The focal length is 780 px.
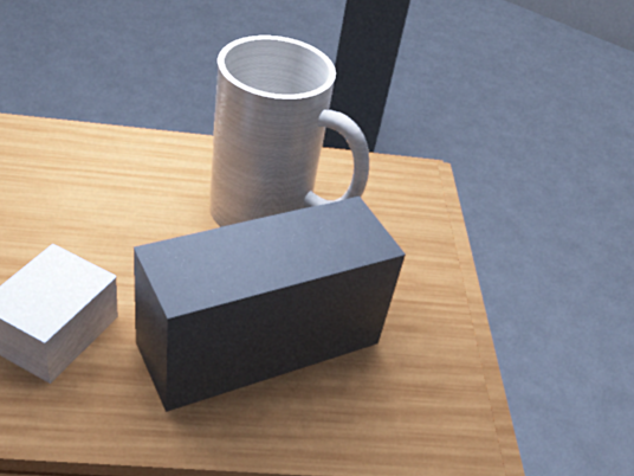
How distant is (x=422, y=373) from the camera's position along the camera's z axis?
44.9 cm

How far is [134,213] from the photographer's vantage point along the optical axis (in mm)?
513

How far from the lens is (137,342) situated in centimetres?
43.0

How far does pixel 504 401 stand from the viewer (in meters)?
0.44

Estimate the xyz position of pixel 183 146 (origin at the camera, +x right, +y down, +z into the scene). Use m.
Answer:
(-0.098, -0.067, 0.574)

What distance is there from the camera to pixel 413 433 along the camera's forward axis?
417 mm

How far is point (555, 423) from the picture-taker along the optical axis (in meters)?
2.05

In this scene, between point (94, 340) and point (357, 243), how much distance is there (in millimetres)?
156

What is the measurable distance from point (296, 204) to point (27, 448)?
0.704ft

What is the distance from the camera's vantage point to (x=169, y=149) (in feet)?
1.87

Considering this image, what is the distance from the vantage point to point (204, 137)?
0.58 metres

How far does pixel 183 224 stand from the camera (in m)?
0.51

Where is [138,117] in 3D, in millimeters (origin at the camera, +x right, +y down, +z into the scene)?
(-631, -425, 2778)

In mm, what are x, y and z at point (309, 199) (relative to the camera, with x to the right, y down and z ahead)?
(-5, -25, 503)
